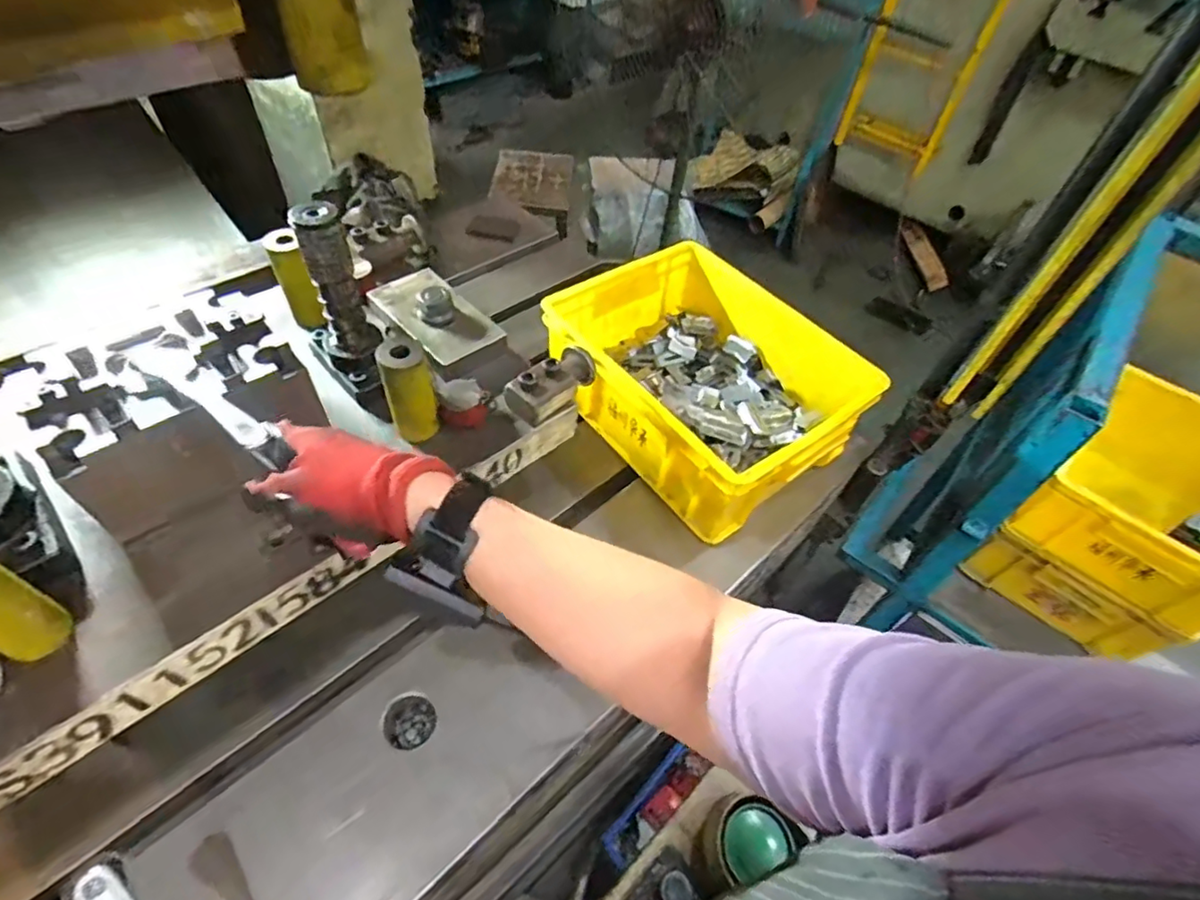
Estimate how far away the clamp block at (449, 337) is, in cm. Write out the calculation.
Edge pixels: (393, 280), (485, 361)
Physical size ≈ 13.3 cm
Size in pixels = √((485 - 393)² + (361 - 280)²) = 123 px
Focal length ≈ 590 px
Depth = focal length × physical size / size in pixels = 590 × 13.3 / 123 = 63.8 cm
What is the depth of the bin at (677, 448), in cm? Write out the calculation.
Edge pixels: (612, 270), (807, 472)
Physical size ≈ 34.8 cm
Size in pixels = √((807 - 612)² + (472 - 270)²) = 281 px
Depth = focal length × physical size / size in pixels = 590 × 34.8 / 281 = 73.1 cm
